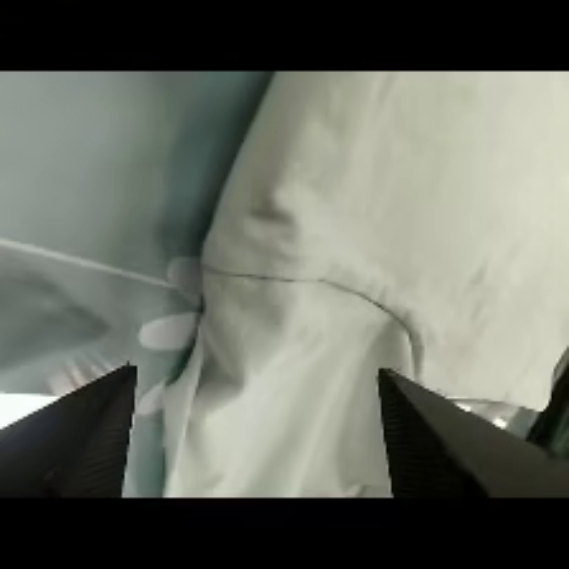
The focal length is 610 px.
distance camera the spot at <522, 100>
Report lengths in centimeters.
Estimated at 29.4 centimeters.
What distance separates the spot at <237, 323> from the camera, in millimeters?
The spot at <237, 323> sits about 212 millimeters away.
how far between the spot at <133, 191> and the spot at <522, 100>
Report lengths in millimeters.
I'd say 219 millimeters.
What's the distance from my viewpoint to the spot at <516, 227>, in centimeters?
The spot at <516, 227> sits about 36.8 centimeters away.
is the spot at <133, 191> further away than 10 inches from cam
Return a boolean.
false
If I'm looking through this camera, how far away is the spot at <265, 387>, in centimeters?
The depth is 24.1 centimeters.
